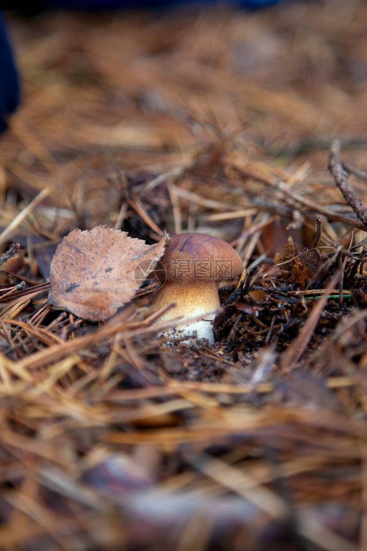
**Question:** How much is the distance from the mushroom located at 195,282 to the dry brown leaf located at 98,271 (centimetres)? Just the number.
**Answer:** 4.5

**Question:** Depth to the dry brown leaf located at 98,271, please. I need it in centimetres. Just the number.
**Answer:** 22.9

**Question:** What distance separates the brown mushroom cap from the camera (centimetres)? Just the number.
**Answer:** 22.3

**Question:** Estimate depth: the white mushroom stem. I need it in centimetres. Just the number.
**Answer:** 23.6

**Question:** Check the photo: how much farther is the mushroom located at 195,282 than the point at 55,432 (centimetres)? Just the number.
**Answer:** 6.9

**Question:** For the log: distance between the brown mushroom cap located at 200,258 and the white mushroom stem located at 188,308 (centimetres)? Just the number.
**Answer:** 2.7

